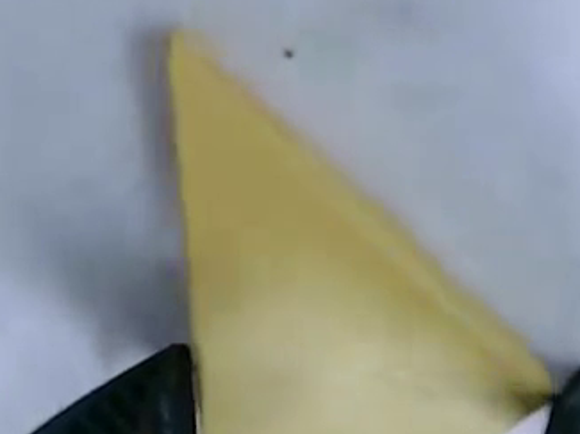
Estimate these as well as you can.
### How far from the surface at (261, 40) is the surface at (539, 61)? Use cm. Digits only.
3.6

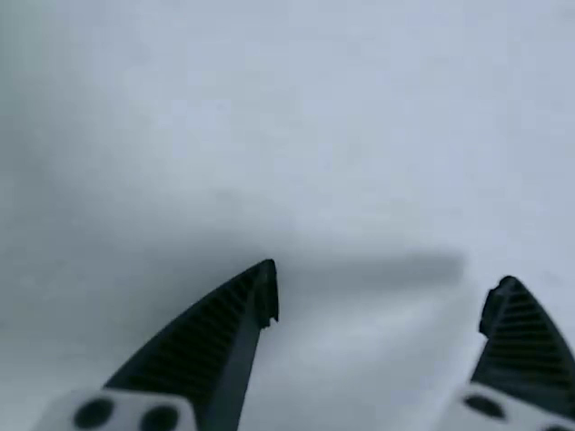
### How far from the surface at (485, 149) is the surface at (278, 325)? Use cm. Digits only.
8.7

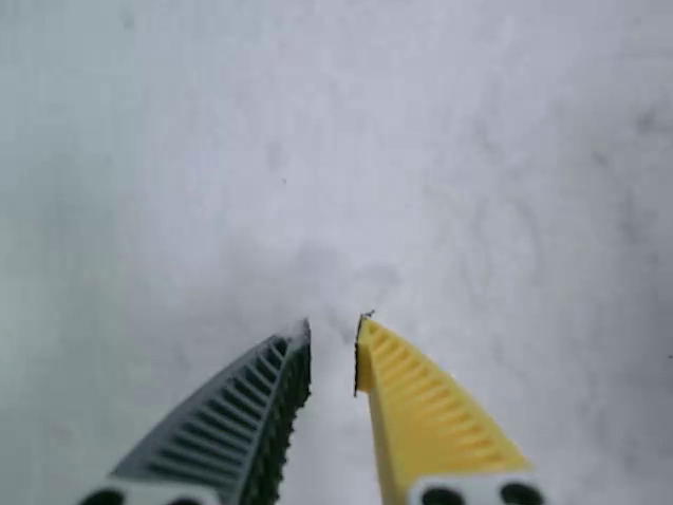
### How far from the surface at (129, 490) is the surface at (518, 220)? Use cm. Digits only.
12.5

